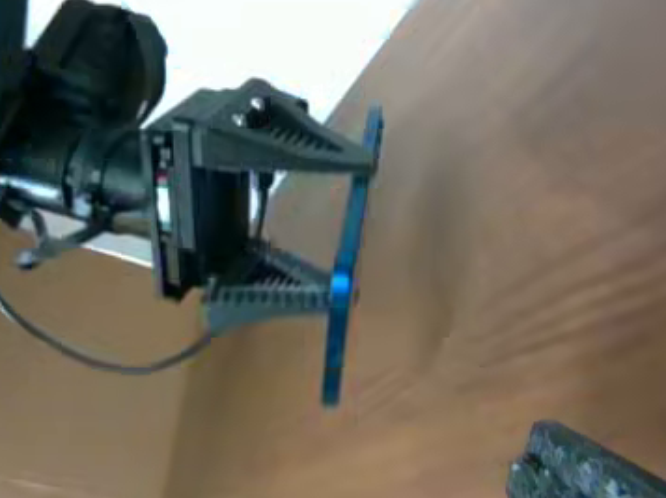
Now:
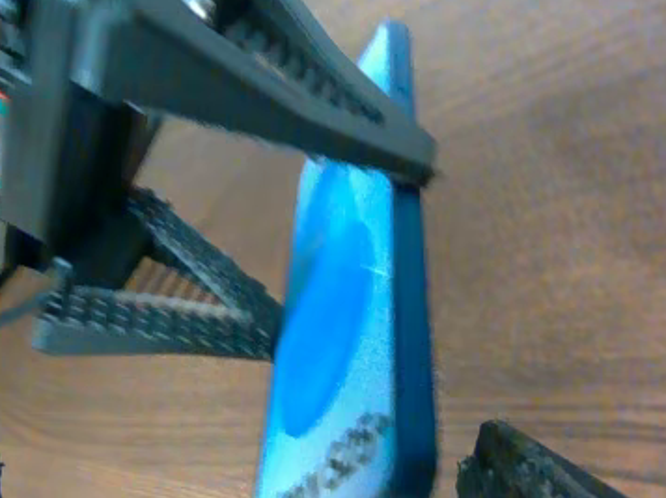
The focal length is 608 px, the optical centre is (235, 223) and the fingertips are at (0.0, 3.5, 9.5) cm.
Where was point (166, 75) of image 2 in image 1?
[229, 151]
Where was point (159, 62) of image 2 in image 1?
[224, 146]
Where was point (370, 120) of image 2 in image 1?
[336, 151]
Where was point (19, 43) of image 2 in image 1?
[169, 155]
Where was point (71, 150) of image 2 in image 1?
[201, 200]
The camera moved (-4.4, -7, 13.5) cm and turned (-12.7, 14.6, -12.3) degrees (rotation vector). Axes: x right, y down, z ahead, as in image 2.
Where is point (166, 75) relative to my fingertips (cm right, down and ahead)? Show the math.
Same point in image 1: (229, 151)
Lens distortion: small
Without the rotation = (229, 151) rotated by (12.7, -14.6, 12.3) degrees = (99, -14)
Disparity in y = -14 - 75 = -89 px
Pixels from centre = -14 - 223 = -237 px
Depth = (focal length * move down - pixels from centre * move ahead) / disparity = (608 * (-7) - (-237) * 13.5) / (-89) = (-4256 - (-3199.5)) / (-89) = -1056.5 / (-89) = 11.9 cm
Right of the camera = (x - centre x) * depth / focal length = (166 - 235) * 11.9 / 608 = -1.4 cm
Down from the camera = (y - centre y) * depth / focal length = (75 - 223) * 11.9 / 608 = -2.9 cm
From the fingertips = (right, down, depth) - fingertips = (-1.4, -2.9, 11.9) - (0.0, 3.5, 9.5) = (-1.4, -6.4, 2.4) cm
Between the fingers? no
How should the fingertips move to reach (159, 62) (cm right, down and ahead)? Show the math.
Same point in image 1: (224, 146)
Lens distortion: small
Without the rotation = (224, 146) rotated by (12.7, -14.6, 12.3) degrees = (94, -21)
Disparity in y = -21 - 62 = -83 px
Pixels from centre = -21 - 223 = -244 px
Depth = (focal length * move down - pixels from centre * move ahead) / disparity = (608 * (-7) - (-244) * 13.5) / (-83) = (-4256 - (-3294)) / (-83) = -962 / (-83) = 11.6 cm
Right of the camera = (x - centre x) * depth / focal length = (159 - 235) * 11.6 / 608 = -1.4 cm
Down from the camera = (y - centre y) * depth / focal length = (62 - 223) * 11.6 / 608 = -3.1 cm
From the fingertips = (right, down, depth) - fingertips = (-1.4, -3.1, 11.6) - (0.0, 3.5, 9.5) = (-1.4, -6.6, 2.1) cm
Between the fingers? no
